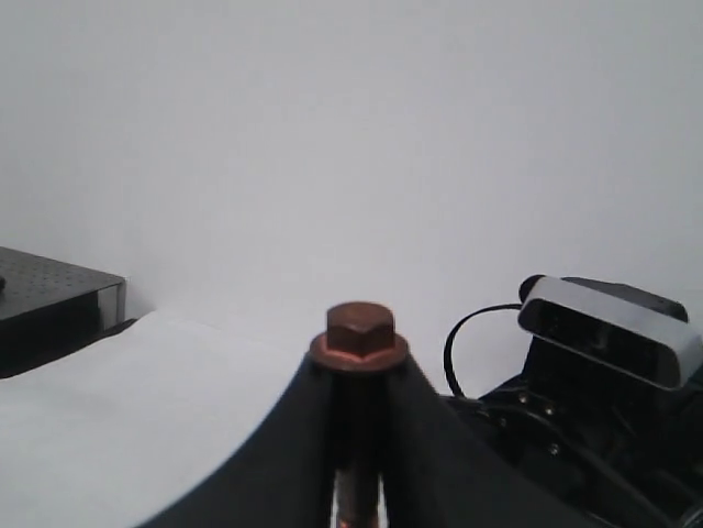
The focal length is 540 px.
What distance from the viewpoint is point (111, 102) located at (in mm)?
875

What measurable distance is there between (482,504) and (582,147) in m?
0.637

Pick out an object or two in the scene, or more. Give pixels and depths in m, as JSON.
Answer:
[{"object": "copper bolt", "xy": [360, 334], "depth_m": 0.104}]

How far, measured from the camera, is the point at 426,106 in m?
0.689

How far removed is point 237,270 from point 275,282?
0.220ft

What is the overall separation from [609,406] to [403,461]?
0.232 meters

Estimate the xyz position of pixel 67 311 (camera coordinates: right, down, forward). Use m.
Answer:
(-0.428, 0.107, 0.823)

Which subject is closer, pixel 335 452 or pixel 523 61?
pixel 335 452

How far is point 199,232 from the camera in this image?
0.857m

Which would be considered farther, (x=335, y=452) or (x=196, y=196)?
(x=196, y=196)

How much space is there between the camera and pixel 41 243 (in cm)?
98.6

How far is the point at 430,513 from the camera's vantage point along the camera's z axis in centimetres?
6.3

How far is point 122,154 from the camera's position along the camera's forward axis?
886 millimetres

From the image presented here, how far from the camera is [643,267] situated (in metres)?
0.635

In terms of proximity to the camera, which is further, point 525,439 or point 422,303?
point 422,303

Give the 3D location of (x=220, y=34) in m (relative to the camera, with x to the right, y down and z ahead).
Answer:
(-0.189, -0.295, 0.782)

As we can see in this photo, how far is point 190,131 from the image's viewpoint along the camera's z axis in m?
0.830

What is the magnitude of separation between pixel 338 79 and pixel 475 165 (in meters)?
0.215
